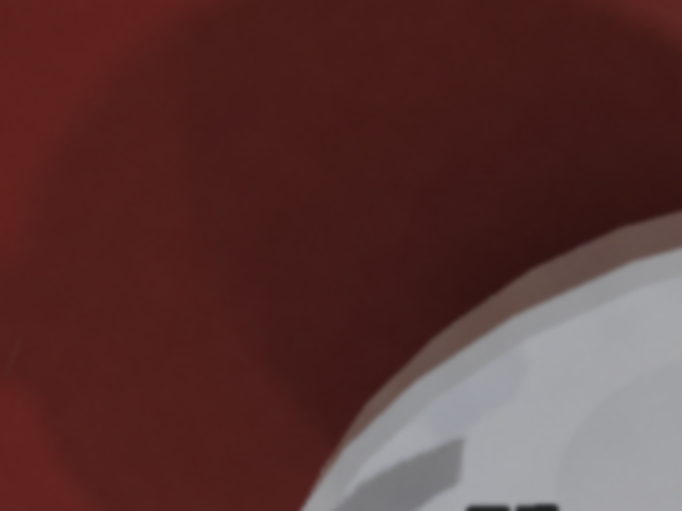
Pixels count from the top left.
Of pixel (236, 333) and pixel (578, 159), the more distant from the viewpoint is pixel (236, 333).
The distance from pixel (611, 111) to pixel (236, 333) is 7.7 cm.
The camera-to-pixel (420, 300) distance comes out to 13.3 cm.
